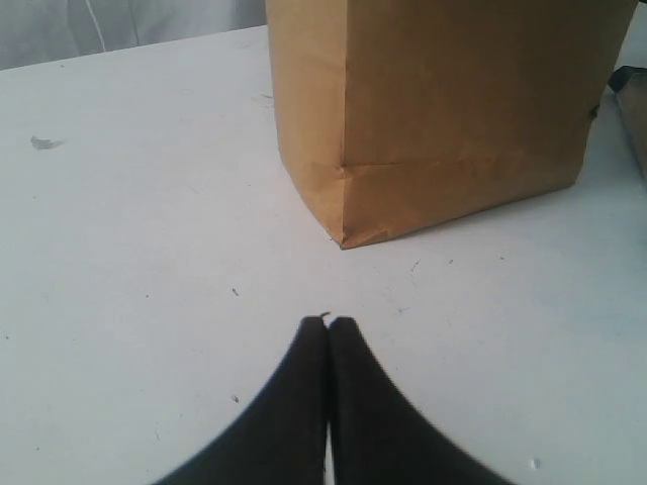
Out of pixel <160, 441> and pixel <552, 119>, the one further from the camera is pixel <552, 119>.
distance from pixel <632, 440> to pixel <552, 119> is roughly 8.6 inches
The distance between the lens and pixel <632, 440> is 10.2 inches.
